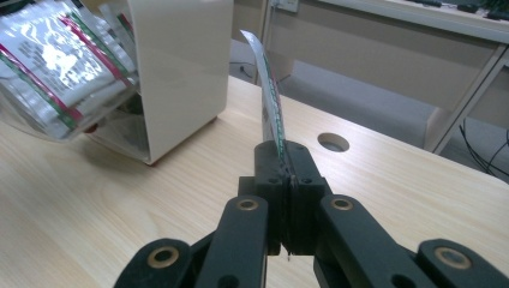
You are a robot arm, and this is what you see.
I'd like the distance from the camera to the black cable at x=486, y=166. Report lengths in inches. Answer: 59.5
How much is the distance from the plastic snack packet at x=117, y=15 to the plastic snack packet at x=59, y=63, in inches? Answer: 2.3
